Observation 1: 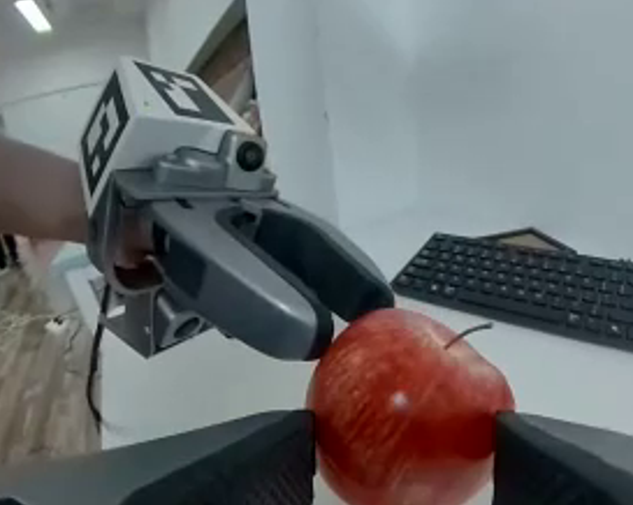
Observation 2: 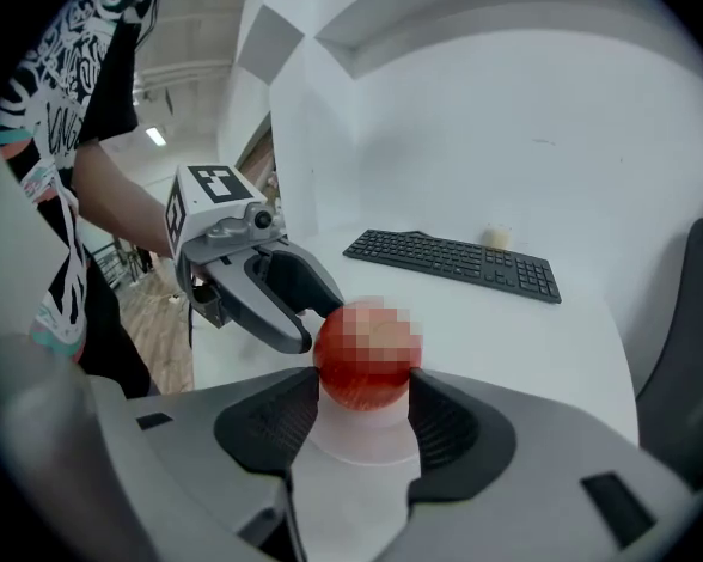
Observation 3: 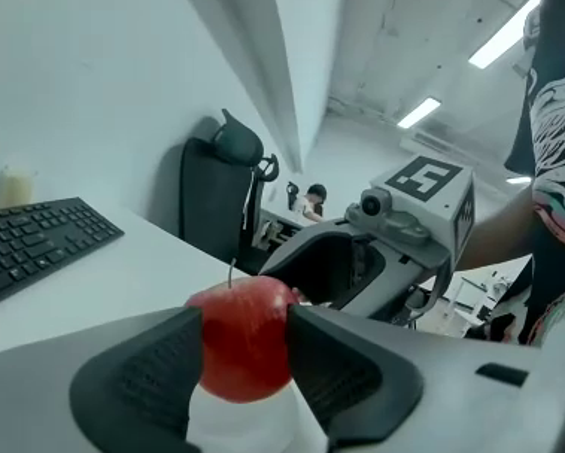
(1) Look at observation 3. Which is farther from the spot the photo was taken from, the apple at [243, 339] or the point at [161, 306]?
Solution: point at [161, 306]
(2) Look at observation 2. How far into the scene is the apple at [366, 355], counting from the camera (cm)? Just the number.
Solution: 10.7
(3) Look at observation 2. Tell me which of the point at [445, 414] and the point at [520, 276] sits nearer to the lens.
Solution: point at [445, 414]
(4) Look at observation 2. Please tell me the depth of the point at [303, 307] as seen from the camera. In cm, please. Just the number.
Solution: 19.3
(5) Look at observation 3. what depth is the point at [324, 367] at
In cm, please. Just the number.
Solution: 9.4
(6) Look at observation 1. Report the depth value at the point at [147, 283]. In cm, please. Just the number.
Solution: 18.4
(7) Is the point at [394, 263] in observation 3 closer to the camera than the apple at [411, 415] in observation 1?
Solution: no
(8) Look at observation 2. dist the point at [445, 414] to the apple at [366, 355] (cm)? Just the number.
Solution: 5.5
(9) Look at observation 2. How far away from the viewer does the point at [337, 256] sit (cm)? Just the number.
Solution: 43.6
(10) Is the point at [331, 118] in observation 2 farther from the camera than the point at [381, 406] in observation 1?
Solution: yes
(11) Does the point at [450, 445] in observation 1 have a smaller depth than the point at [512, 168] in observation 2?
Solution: yes
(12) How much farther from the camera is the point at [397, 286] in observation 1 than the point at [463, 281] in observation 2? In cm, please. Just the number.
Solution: 11.7
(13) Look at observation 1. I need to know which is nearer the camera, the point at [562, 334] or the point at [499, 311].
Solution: point at [562, 334]
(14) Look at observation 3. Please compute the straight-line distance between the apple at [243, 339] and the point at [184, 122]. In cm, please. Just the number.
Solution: 71.4
